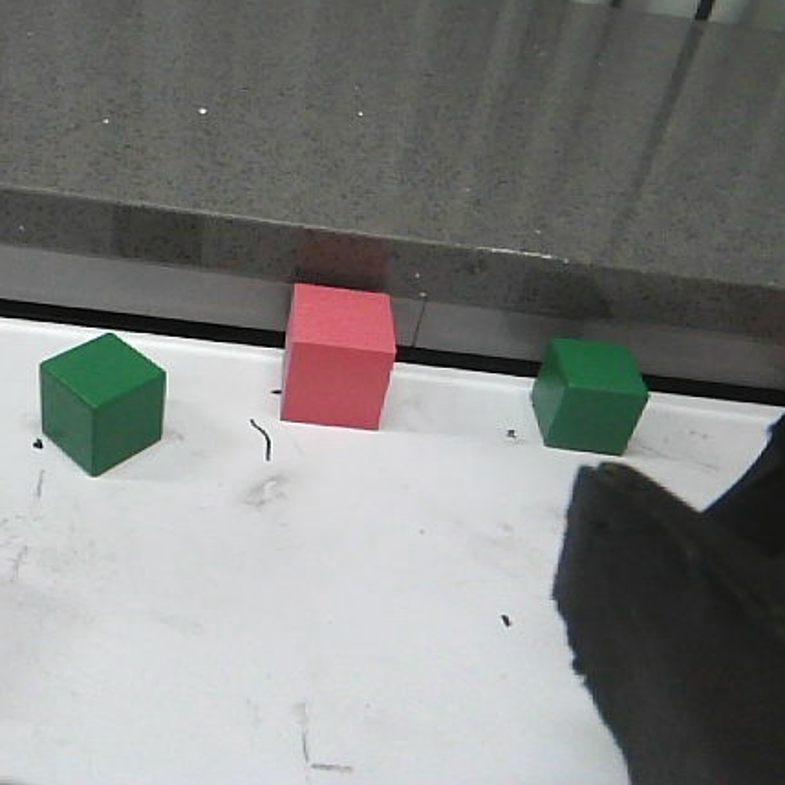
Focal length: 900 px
1. A horizontal scan of the image sees the red cube located at <341, 335> before the green cube located at <101, 392>. At which edge, right or left, does the scan finish?
left
2. Does nudging the red cube located at <341, 335> on its right side, as the camera sees it, move it closer or farther, relative to the green cube located at <101, 392>?
closer
